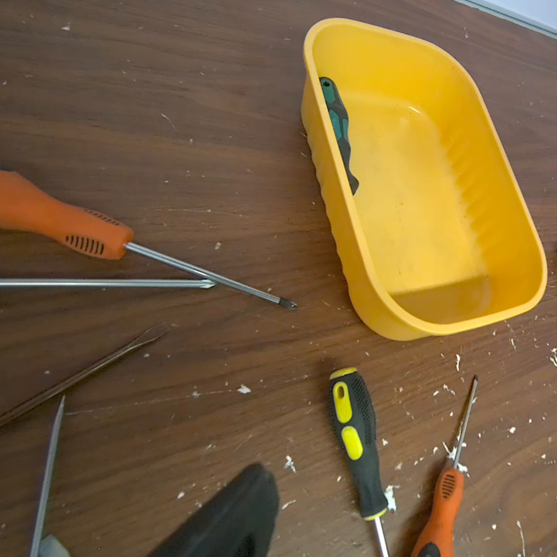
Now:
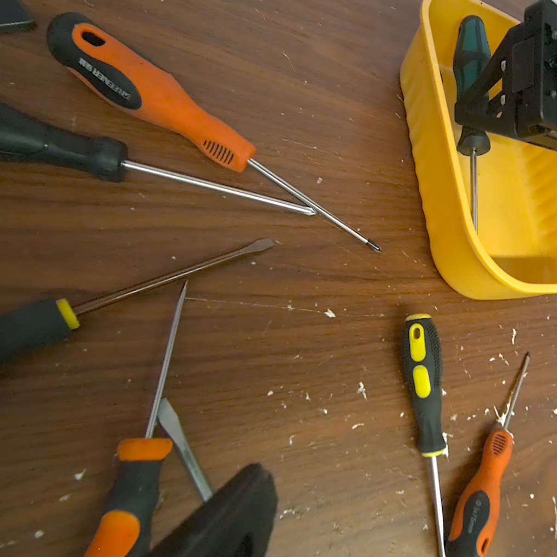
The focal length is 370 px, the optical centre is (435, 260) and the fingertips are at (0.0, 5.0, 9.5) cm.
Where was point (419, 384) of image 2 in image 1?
[350, 445]
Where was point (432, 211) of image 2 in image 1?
[343, 257]
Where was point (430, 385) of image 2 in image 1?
[361, 445]
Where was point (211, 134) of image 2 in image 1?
[72, 227]
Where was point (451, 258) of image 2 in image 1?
[368, 309]
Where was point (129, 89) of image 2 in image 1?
out of view
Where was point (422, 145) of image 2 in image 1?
[326, 189]
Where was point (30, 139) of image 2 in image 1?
out of view
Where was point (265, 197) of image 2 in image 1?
[151, 281]
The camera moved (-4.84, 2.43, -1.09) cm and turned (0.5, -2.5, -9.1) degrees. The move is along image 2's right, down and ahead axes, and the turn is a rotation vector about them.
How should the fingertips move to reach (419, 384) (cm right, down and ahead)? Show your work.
Same point in image 1: (350, 445)
Lens distortion: small
Corrected for the turn = (350, 445) rotated by (-0.5, 2.5, 9.1) degrees = (338, 433)
Disparity in x = 338 - 419 = -81 px
Pixels from centre = 338 - 435 = -97 px
Depth = (focal length * move right - pixels from centre * move ahead) / disparity = (370 * (-4.84) - (-97) * (-1.09)) / (-81) = (-1790.8 - 105.73) / (-81) = -1896.53 / (-81) = 23.4 cm
Right of the camera ~ -1.0 cm
Down from the camera ~ 7.3 cm
From the fingertips = (right, down, depth) - fingertips = (-1.0, 7.3, 23.4) - (0.0, 5.0, 9.5) = (-1.0, 2.3, 13.9) cm
Between the fingers? no
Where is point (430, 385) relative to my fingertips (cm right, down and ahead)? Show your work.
Same point in image 1: (361, 445)
Lens distortion: small
Corrected for the turn = (361, 445) rotated by (-0.5, 2.5, 9.1) degrees = (349, 435)
Disparity in x = 349 - 430 = -81 px
Pixels from centre = 349 - 435 = -86 px
Depth = (focal length * move right - pixels from centre * move ahead) / disparity = (370 * (-4.84) - (-86) * (-1.09)) / (-81) = (-1790.8 - 93.74) / (-81) = -1884.54 / (-81) = 23.3 cm
Right of the camera ~ -0.3 cm
Down from the camera ~ 7.3 cm
From the fingertips = (right, down, depth) - fingertips = (-0.3, 7.3, 23.3) - (0.0, 5.0, 9.5) = (-0.3, 2.3, 13.8) cm
Between the fingers? no
